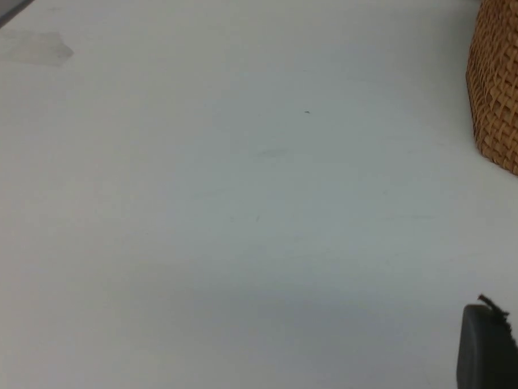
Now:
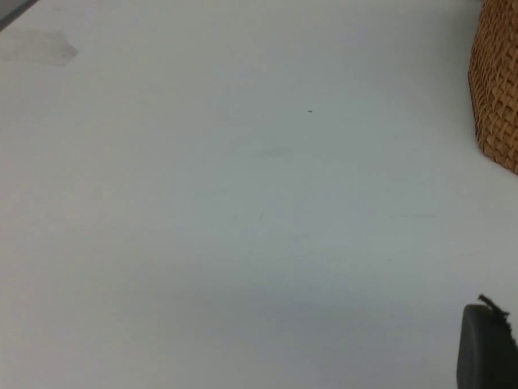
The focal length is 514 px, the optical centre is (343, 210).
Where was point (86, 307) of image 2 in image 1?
[82, 309]
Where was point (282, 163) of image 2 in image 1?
[279, 164]
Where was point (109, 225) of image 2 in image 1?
[105, 227]
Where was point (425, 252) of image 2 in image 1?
[424, 254]
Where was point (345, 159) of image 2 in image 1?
[343, 160]
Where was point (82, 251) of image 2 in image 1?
[78, 253]
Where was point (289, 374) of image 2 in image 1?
[286, 377]
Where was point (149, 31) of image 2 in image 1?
[146, 32]
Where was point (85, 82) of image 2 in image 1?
[81, 83]
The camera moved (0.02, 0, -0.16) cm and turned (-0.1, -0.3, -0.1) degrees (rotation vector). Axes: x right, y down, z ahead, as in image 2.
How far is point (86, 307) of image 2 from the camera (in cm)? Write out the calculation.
Match in image 1: (82, 309)
Lens distortion: small
With the camera's turn undone = (82, 309) rotated by (0.1, 0.3, 0.1) degrees = (85, 307)
Shift in x = 85 - 86 = -1 px, too small to triangulate
Estimated depth ≈ 24.1 cm
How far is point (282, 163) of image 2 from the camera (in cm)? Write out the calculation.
Match in image 1: (279, 164)
Lens distortion: small
With the camera's turn undone = (279, 164) rotated by (0.1, 0.3, 0.1) degrees = (282, 163)
Shift in x = 282 - 282 = 0 px, too small to triangulate
Estimated depth ≈ 32.1 cm
